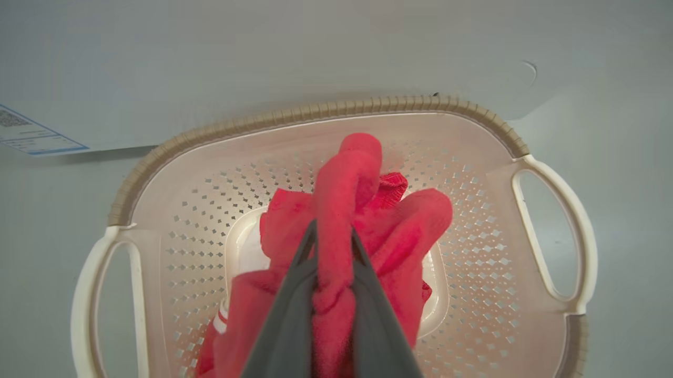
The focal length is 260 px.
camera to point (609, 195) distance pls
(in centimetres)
I'd say 35.5 cm.
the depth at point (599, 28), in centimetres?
Estimated at 18.8 cm.
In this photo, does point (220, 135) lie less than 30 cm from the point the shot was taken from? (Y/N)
Y.
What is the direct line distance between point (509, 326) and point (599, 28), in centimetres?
My estimate is 23.9 cm.
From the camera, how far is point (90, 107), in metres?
0.190 m or so.
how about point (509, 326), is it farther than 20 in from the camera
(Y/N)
N.
